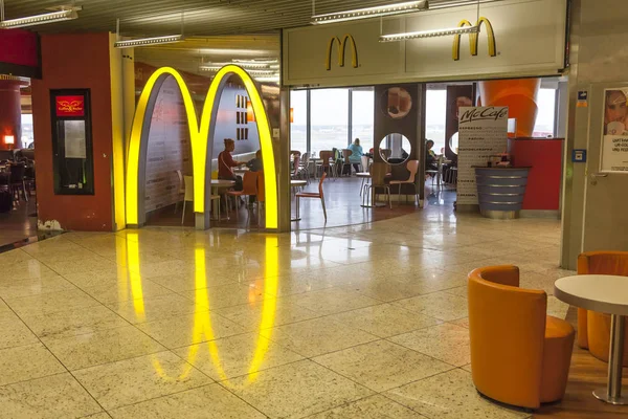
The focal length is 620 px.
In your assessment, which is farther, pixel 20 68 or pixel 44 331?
pixel 20 68

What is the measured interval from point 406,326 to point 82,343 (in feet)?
8.00

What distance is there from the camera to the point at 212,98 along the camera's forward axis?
364 inches

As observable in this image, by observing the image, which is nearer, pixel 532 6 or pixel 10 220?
pixel 532 6

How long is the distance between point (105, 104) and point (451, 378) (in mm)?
7131

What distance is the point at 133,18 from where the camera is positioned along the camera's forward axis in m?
8.37

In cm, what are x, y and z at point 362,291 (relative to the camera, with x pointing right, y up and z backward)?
(47, -79, -592)

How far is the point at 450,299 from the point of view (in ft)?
18.6

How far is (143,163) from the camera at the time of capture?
979 cm

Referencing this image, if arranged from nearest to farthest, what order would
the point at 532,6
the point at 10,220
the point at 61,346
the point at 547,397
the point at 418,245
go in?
the point at 547,397, the point at 61,346, the point at 532,6, the point at 418,245, the point at 10,220

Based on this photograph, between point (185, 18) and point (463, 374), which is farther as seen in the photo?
point (185, 18)

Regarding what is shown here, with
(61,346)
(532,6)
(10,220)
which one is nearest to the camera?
(61,346)

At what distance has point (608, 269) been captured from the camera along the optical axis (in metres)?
4.22

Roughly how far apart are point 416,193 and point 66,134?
7.09 metres

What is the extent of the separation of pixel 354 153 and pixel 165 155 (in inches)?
390

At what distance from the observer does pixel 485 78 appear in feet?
24.4

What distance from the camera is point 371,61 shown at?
8.25 metres

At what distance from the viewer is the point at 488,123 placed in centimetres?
1145

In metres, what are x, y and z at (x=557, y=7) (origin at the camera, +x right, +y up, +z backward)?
(2.68, 2.22, -6.81)

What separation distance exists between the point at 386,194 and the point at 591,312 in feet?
30.5

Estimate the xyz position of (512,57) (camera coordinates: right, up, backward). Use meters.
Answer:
(2.29, 1.76, -7.17)

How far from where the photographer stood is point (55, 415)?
10.9ft

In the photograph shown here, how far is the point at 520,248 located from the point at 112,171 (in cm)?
600
